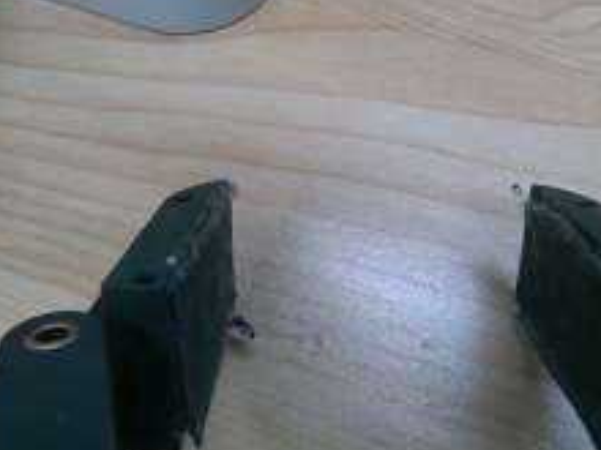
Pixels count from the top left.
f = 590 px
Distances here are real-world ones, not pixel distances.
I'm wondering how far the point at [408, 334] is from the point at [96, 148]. 2.9 in
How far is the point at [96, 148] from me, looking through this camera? 4.9 in
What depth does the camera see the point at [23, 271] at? 4.4 in
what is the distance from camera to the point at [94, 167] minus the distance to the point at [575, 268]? 1.7 in
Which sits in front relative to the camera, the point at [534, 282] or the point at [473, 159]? the point at [534, 282]
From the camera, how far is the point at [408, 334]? 4.1 in
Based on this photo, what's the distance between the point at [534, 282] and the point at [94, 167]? 3.4 in
